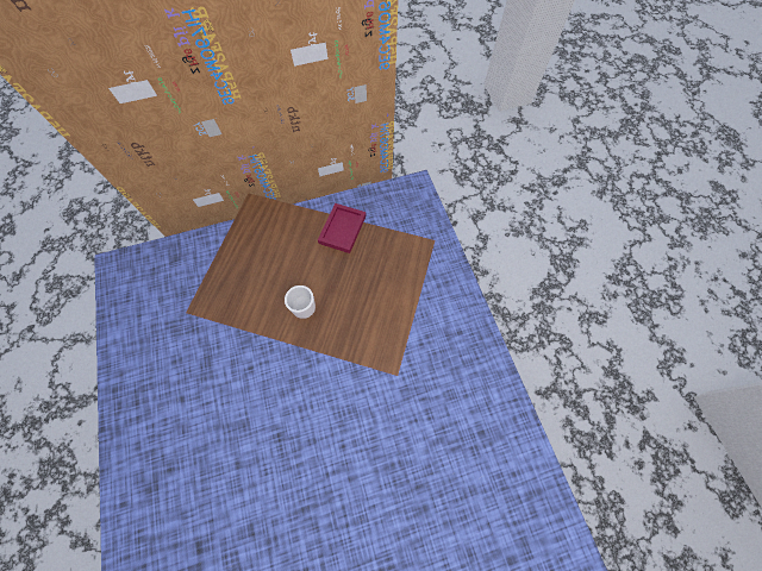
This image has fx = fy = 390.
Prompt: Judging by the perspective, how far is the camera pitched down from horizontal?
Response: about 67 degrees

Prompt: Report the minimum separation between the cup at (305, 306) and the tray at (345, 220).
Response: about 11.6 cm

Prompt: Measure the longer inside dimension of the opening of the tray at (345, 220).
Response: about 8.1 cm

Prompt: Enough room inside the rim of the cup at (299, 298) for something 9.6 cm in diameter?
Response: no

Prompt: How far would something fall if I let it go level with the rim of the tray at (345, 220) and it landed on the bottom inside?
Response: about 0.8 cm

